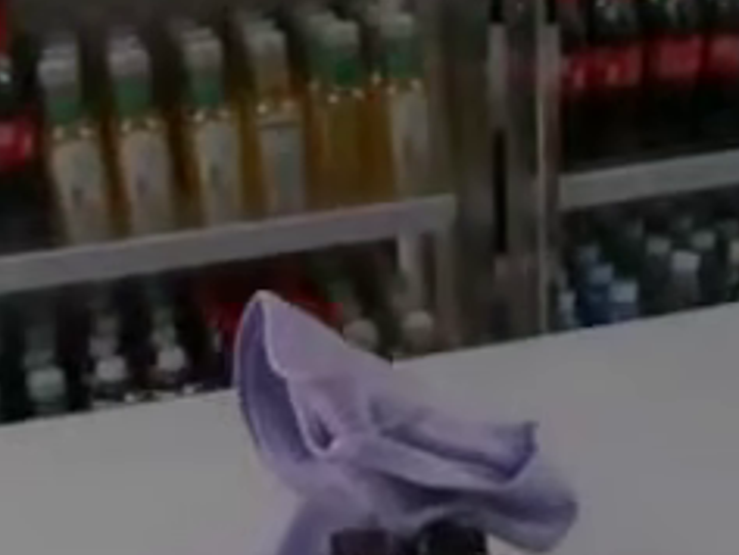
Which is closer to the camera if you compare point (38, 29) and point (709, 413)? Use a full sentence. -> For point (38, 29) versus point (709, 413), closer to the camera is point (709, 413).
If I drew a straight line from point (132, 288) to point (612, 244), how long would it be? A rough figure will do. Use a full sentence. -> The vector from point (132, 288) to point (612, 244) has a length of 63 centimeters.
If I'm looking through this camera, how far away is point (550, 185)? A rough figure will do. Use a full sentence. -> Along the camera's viewing axis, point (550, 185) is 108 centimeters out.
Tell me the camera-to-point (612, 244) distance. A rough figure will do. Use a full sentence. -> The distance between the lens and point (612, 244) is 138 centimeters.
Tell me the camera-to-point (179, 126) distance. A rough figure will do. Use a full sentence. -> In camera coordinates, point (179, 126) has a depth of 109 centimeters.
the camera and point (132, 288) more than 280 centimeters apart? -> No
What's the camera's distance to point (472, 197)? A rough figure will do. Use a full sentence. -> The depth of point (472, 197) is 113 centimeters.
